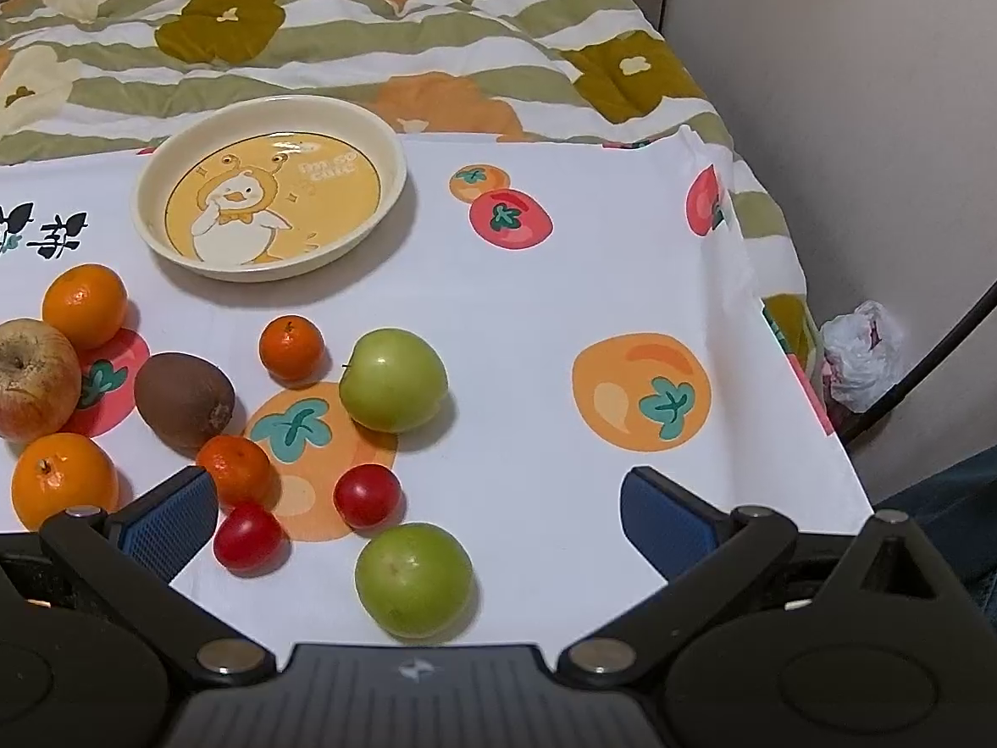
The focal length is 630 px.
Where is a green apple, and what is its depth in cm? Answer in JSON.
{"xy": [392, 388], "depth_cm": 31.6}
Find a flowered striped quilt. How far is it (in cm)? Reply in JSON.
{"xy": [500, 33], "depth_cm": 89.8}
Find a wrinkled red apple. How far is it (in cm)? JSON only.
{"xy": [24, 365], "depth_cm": 30.4}
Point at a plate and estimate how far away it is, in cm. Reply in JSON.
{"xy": [265, 190], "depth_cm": 46.2}
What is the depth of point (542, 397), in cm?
35.9
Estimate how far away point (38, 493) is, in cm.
27.1
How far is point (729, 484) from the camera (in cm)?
31.2
